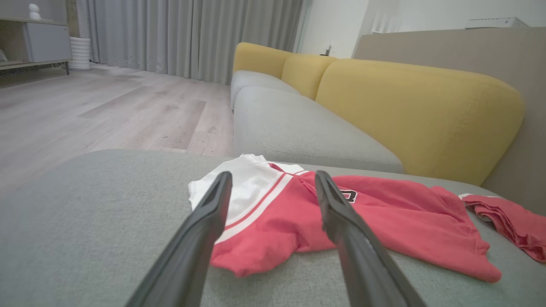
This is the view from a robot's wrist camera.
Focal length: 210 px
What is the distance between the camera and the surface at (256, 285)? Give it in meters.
Approx. 0.191 meters
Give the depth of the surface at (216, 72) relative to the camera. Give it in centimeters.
Approx. 335.1 centimeters
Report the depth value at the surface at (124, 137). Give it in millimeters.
Approx. 1177 millimeters
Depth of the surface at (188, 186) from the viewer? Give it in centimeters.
Approx. 28.2 centimeters
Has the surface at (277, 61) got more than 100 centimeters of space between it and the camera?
Yep
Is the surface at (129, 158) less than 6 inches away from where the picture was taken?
Nope
